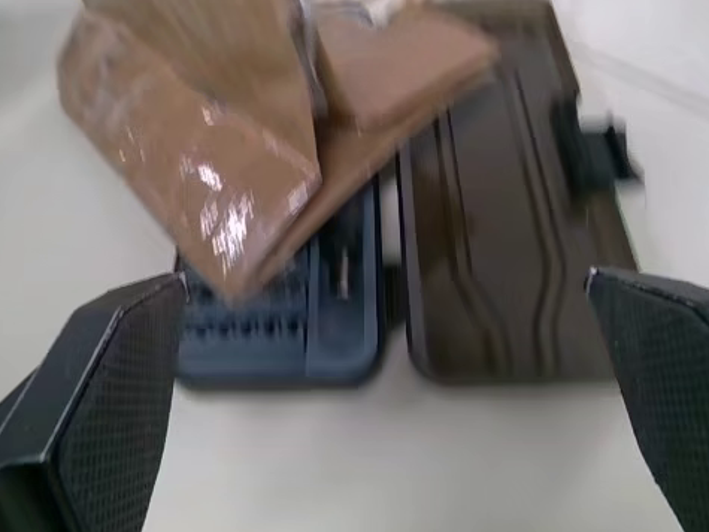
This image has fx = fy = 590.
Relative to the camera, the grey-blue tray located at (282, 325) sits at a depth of 20.9 cm.
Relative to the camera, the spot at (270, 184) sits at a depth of 19.6 cm.
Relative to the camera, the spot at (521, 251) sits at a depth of 23.2 cm.
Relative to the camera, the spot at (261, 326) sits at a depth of 21.0 cm.
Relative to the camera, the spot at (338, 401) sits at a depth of 20.6 cm.
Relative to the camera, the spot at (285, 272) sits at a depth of 22.1 cm.
